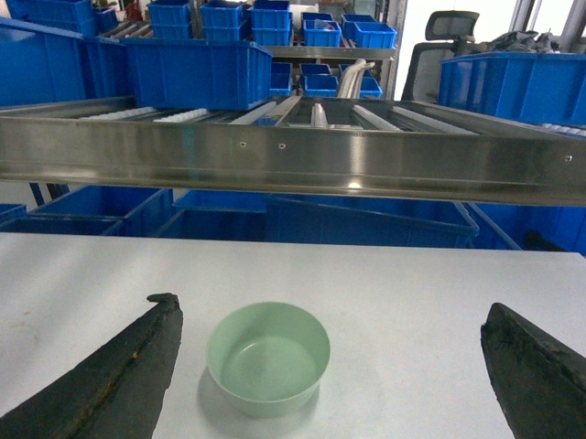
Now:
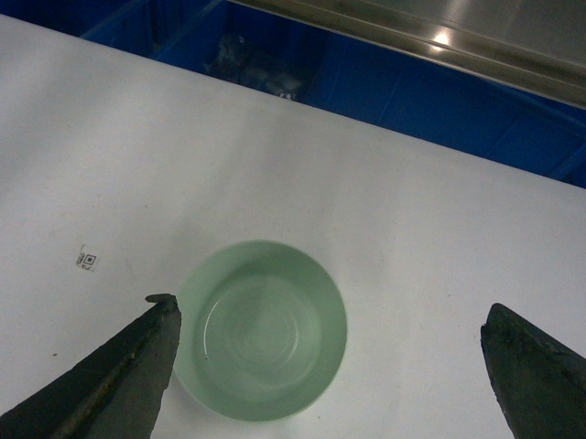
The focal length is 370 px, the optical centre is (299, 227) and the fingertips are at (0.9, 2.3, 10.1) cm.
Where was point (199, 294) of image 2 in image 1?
[223, 344]
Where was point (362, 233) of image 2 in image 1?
[322, 300]
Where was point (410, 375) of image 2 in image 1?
[386, 376]
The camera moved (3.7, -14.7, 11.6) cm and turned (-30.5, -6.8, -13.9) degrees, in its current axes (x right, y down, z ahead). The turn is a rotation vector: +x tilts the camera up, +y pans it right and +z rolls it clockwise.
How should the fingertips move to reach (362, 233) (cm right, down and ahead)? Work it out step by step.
Same point in image 1: (322, 300)
Lens distortion: small
Corrected for the turn = (322, 300) rotated by (30.5, 6.8, 13.9) degrees = (375, 108)
Disparity in y = 108 - 233 = -125 px
Pixels from centre = 108 - 227 = -119 px
Depth = (focal length * move down - pixels from centre * move ahead) / disparity = (370 * (-14.7) - (-119) * 11.6) / (-125) = (-5439 - (-1380.4)) / (-125) = -4058.6 / (-125) = 32.5 cm
Right of the camera = (x - centre x) * depth / focal length = (362 - 299) * 32.5 / 370 = 5.5 cm
Down from the camera = (y - centre y) * depth / focal length = (233 - 227) * 32.5 / 370 = 0.5 cm
Offset = (right, down, depth) - fingertips = (5.5, 0.5, 32.5) - (0.9, 2.3, 10.1) = (4.6, -1.8, 22.4) cm
If I closed now, would that point be between the fingertips? no
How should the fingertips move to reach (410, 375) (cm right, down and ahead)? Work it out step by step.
Same point in image 1: (386, 376)
Lens distortion: small
Corrected for the turn = (386, 376) rotated by (30.5, 6.8, 13.9) degrees = (412, 195)
Disparity in y = 195 - 375 = -180 px
Pixels from centre = 195 - 227 = -32 px
Depth = (focal length * move down - pixels from centre * move ahead) / disparity = (370 * (-14.7) - (-32) * 11.6) / (-180) = (-5439 - (-371.2)) / (-180) = -5067.8 / (-180) = 28.2 cm
Right of the camera = (x - centre x) * depth / focal length = (410 - 299) * 28.2 / 370 = 8.5 cm
Down from the camera = (y - centre y) * depth / focal length = (375 - 227) * 28.2 / 370 = 11.3 cm
Offset = (right, down, depth) - fingertips = (8.5, 11.3, 28.2) - (0.9, 2.3, 10.1) = (7.6, 9.0, 18.1) cm
If I closed now, would that point be between the fingertips? no
